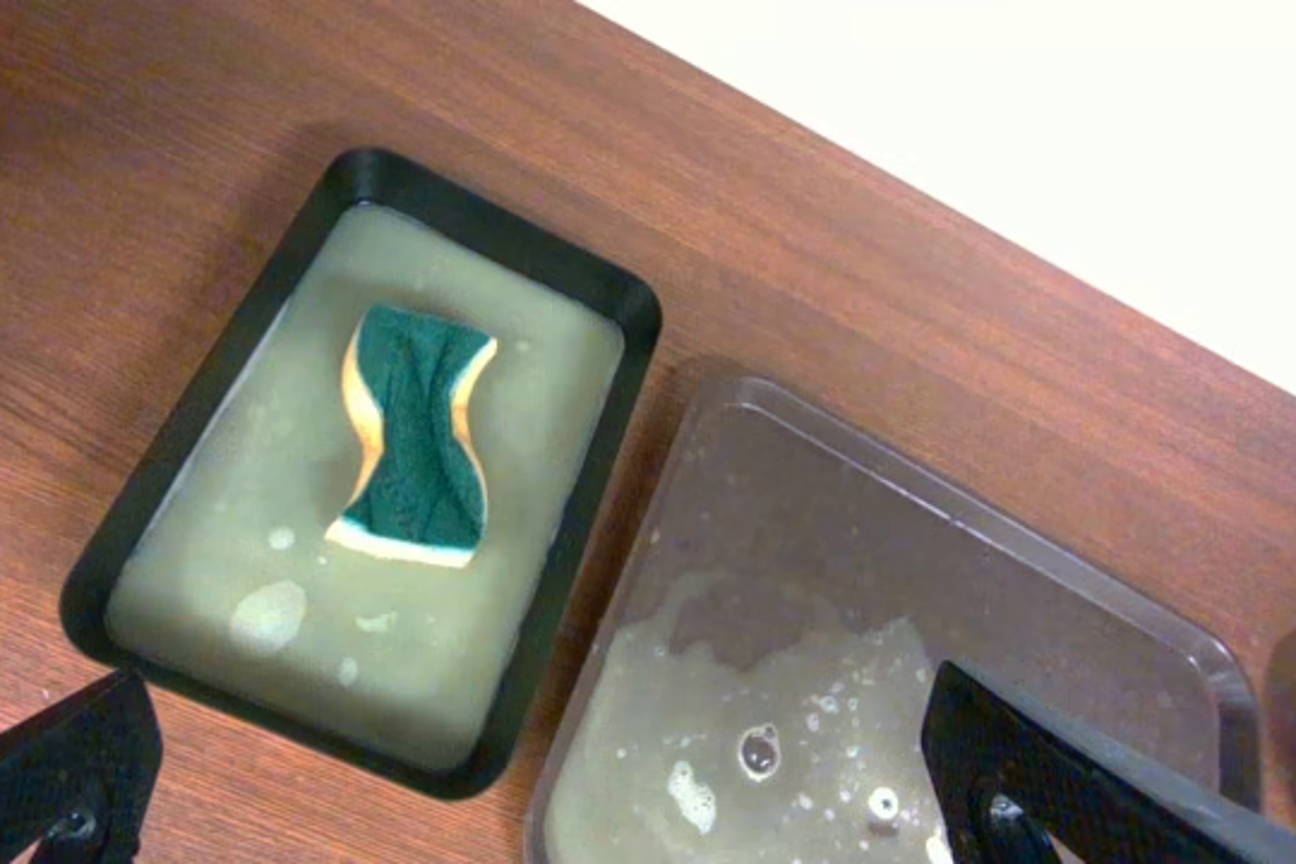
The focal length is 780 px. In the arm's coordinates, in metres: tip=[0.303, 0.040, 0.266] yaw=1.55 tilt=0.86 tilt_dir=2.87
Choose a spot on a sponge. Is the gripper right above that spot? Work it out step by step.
Sponge: at (414, 361)
Spot straight below the gripper: (364, 725)
Offset right in the picture ~ 0.006 m
Offset up in the picture ~ 0.162 m
Picture right, in the arm's axes = (cos(yaw), sin(yaw)) = (cos(1.55), sin(1.55)) = (0.021, 1.000)
Picture up, in the arm's axes = (-sin(yaw), cos(yaw)) = (-1.000, 0.021)
Move = offset right * picture right + offset up * picture up = 0.006 * (0.021, 1.000) + 0.162 * (-1.000, 0.021) = (-0.162, 0.009) m
Goal = tip + move = (0.303, 0.040) + (-0.162, 0.009) = (0.141, 0.049) m
Length of the move = sqrt((-0.162)**2 + 0.009**2) = 0.162 m
Lined up (within 0.02 m)? 0.162 >= 0.02, so no
